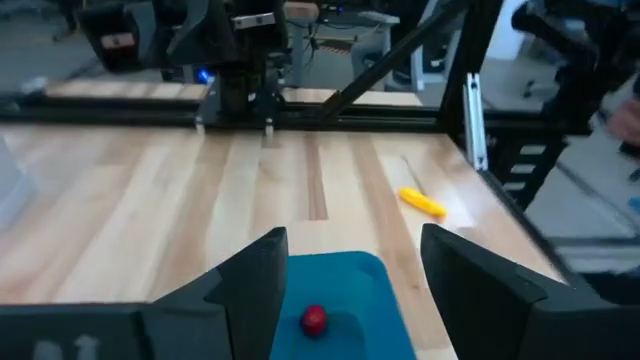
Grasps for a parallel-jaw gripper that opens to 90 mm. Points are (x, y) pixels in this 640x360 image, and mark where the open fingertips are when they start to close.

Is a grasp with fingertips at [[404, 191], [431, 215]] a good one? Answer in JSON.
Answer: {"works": false, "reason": "slips"}

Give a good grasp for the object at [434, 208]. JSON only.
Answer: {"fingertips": [[406, 211], [426, 194]]}

